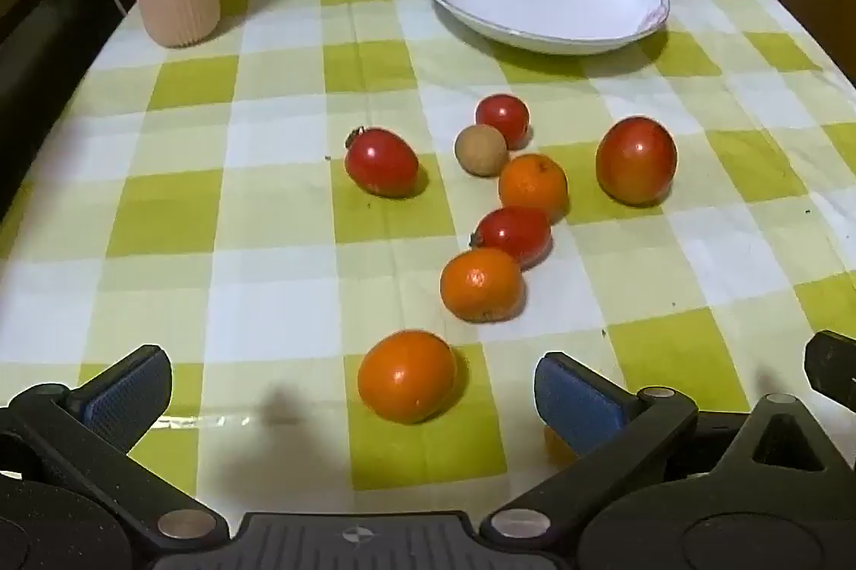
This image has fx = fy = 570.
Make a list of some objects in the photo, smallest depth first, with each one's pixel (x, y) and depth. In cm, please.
red tomato: [524, 233], 23.2 cm
red tomato: [636, 159], 24.4 cm
red tomato: [378, 160], 25.9 cm
red tomato: [507, 113], 28.2 cm

